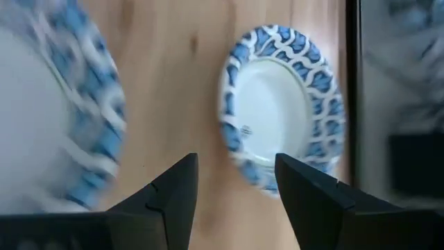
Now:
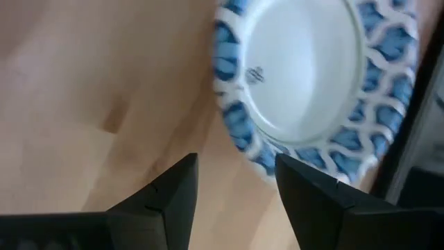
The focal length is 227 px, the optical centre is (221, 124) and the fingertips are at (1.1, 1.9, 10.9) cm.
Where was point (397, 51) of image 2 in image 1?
[326, 86]
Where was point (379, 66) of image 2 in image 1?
[318, 96]
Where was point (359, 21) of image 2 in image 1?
[297, 74]
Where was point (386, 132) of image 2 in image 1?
[337, 138]
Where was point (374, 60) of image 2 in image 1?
[314, 94]
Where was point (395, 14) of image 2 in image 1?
[316, 66]
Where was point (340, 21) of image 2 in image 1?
[284, 78]
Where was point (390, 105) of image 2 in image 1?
[334, 119]
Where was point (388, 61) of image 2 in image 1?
[322, 92]
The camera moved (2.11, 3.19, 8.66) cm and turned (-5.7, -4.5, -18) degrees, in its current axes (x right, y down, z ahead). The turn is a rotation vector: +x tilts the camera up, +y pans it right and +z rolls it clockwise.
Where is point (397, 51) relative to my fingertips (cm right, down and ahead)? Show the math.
Same point in image 1: (326, 86)
Lens distortion: small
Corrected for the turn = (326, 86) rotated by (5.7, 4.5, 18) degrees = (361, 100)
Parallax in y = 100 - 51 = 49 px
Pixels from centre = 100 - 124 = -24 px
Depth = (focal length · move down - pixels from centre · move ahead) / parallax = (227 · 3.19 - (-24) · 8.66) / 49 = (724.13 - (-207.84)) / 49 = 931.97 / 49 = 19.0 cm
Right of the camera ≈ 15.0 cm
Down from the camera ≈ -6.1 cm
From the fingertips = (right, down, depth) - fingertips = (15.0, -6.1, 19.0) - (1.1, 1.9, 10.9) = (13.9, -8.0, 8.1) cm
Is that point where the fingertips would close? no
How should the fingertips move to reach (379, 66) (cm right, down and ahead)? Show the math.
Same point in image 1: (318, 96)
Lens distortion: small
Corrected for the turn = (318, 96) rotated by (5.7, 4.5, 18) degrees = (349, 108)
Parallax in y = 108 - 66 = 42 px
Pixels from centre = 108 - 124 = -16 px
Depth = (focal length · move down - pixels from centre · move ahead) / parallax = (227 · 3.19 - (-16) · 8.66) / 42 = (724.13 - (-138.56)) / 42 = 862.69 / 42 = 20.5 cm
Right of the camera = (x - centre x) · depth / focal length = (379 - 221) · 20.5 / 227 = 14.3 cm
Down from the camera = (y - centre y) · depth / focal length = (66 - 124) · 20.5 / 227 = -5.2 cm
From the fingertips = (right, down, depth) - fingertips = (14.3, -5.2, 20.5) - (1.1, 1.9, 10.9) = (13.2, -7.1, 9.6) cm
Is that point where the fingertips would close? no
